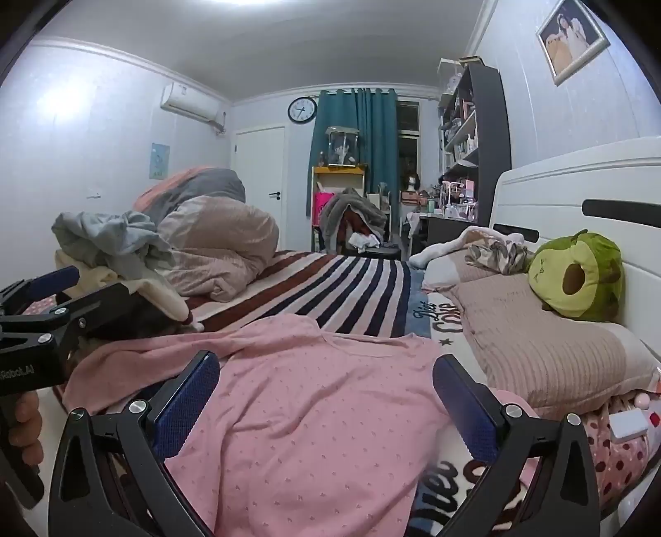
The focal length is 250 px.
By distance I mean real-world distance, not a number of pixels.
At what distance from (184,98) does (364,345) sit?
315.5cm

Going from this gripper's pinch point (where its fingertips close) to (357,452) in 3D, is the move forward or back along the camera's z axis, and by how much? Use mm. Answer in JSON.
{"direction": "forward", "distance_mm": 120}

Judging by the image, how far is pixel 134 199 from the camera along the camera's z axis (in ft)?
6.297

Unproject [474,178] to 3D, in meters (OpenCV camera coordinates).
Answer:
(1.323, -0.902, 1.808)

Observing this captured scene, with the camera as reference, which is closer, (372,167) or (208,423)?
(208,423)

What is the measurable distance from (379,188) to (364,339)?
2.635 m

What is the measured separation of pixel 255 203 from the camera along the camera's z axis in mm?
3399

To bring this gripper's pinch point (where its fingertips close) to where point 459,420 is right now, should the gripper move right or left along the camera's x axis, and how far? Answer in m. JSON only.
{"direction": "right", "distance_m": 0.049}

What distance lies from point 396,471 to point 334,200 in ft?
6.943

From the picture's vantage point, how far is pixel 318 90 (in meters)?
2.736

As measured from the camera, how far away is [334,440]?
10.58 inches

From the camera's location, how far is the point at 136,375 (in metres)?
0.314

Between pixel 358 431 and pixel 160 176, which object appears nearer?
pixel 358 431

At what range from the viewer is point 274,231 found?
1012 millimetres

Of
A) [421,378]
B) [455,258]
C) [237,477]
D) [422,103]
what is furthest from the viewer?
[422,103]

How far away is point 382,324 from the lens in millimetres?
631

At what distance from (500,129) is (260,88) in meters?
3.083

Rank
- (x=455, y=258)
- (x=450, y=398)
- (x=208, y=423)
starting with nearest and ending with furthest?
1. (x=450, y=398)
2. (x=208, y=423)
3. (x=455, y=258)

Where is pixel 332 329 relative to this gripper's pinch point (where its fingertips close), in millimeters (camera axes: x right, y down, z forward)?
(22, 77, 472)

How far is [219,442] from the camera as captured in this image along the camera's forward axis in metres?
0.231

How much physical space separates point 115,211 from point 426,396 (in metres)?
2.629

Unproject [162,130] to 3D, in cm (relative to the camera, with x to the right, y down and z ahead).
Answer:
(-176.4, -165.7, 202.1)

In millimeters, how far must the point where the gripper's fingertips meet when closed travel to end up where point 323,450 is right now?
203

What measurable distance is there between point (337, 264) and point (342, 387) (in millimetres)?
912

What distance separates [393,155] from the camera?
2.702 m

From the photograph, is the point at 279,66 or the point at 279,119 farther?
the point at 279,119

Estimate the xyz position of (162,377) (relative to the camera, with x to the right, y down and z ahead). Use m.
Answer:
(-0.271, 0.162, 0.347)
